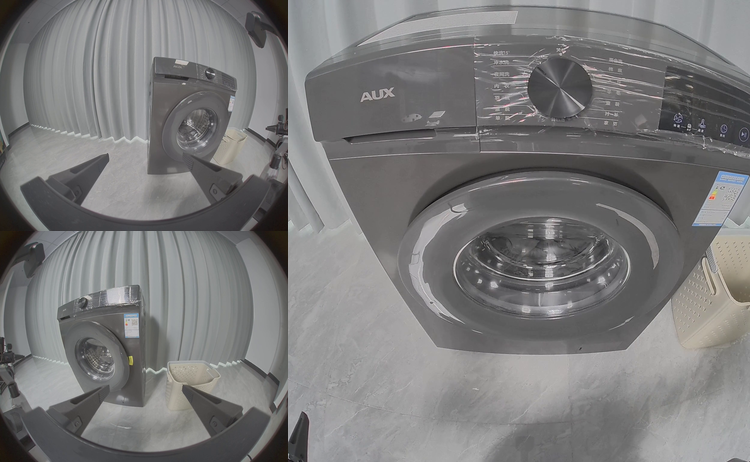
How much distance separates the camera from the basket at pixel (x=192, y=381) in cm? Answer: About 66.0 cm
Taking 200 cm as the threshold, is the spot at pixel (x=174, y=343) beyond it from the camera? Answer: No
am i right that the spot at pixel (x=110, y=342) is further from camera than the spot at pixel (x=108, y=409) Answer: No
what is distance of the spot at pixel (x=169, y=369) to the camera
Give it in cm. Answer: About 63.0 cm
Can you tell if the spot at pixel (x=174, y=290) is closer to the camera than the spot at pixel (x=139, y=317)? Answer: No
